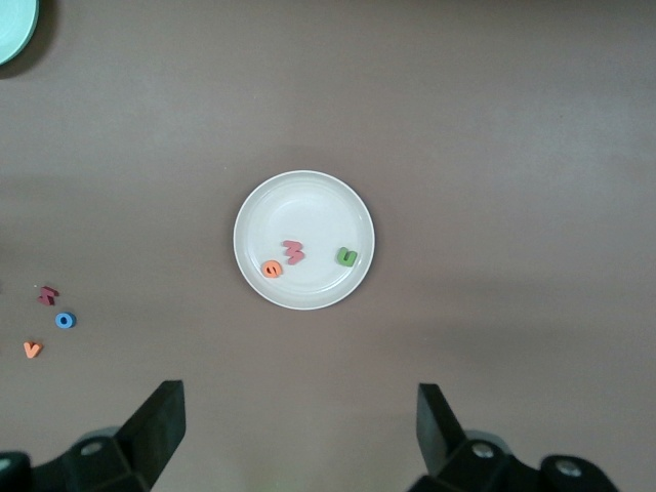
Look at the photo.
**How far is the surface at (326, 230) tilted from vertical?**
88 deg.

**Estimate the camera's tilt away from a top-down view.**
9 deg.

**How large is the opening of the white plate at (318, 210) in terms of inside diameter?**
18.7 cm.

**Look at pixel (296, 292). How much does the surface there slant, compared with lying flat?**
18 deg.

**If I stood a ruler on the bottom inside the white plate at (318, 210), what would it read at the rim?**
1.7 cm.

